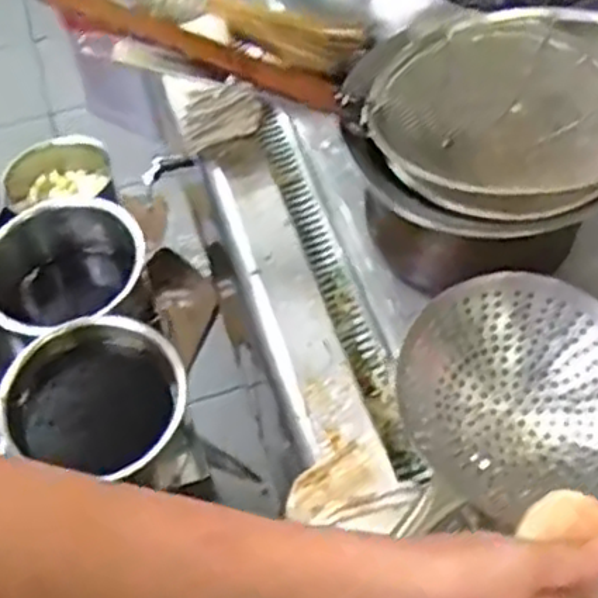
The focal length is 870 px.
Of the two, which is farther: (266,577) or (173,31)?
(173,31)

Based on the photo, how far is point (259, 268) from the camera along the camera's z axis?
90.1 centimetres

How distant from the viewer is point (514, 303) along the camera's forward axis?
82.7 cm

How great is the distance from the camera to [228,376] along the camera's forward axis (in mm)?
1662

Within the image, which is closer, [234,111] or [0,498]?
[0,498]

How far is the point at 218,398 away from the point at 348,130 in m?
0.913

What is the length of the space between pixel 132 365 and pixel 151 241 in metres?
1.087

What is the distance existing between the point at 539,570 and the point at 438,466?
37.3cm

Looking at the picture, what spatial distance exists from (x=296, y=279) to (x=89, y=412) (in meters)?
0.254

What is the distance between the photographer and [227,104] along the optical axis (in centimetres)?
96.0

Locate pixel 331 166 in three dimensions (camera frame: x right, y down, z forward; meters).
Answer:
(0.038, -0.158, 1.028)

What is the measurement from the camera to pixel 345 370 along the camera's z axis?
825 millimetres

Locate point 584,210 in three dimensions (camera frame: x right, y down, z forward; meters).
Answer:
(0.257, -0.080, 0.786)

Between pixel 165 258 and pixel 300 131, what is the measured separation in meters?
0.764

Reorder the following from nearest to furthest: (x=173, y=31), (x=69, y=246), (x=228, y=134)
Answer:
(x=173, y=31) → (x=69, y=246) → (x=228, y=134)

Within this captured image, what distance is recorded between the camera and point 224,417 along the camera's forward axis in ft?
5.483

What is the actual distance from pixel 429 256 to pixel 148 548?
0.591 metres

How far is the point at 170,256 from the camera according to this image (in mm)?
1791

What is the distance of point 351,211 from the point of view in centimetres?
100.8

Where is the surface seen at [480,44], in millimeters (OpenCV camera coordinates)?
(183, -257, 870)

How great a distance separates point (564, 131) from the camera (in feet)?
2.778

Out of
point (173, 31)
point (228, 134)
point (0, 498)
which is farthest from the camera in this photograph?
point (228, 134)

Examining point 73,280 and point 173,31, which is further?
point 73,280
